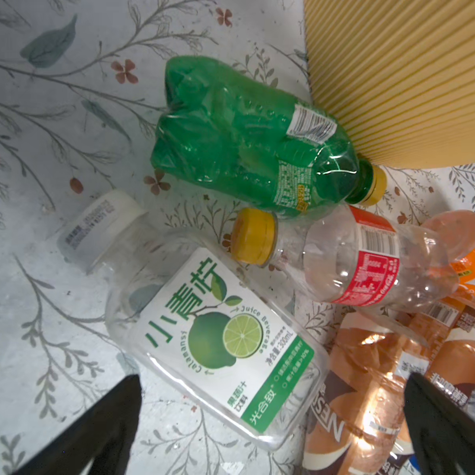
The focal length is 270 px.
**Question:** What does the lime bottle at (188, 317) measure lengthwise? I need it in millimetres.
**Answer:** 156

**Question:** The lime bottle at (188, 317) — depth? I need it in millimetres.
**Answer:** 135

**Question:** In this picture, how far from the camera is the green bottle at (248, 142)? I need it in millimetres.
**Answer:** 147

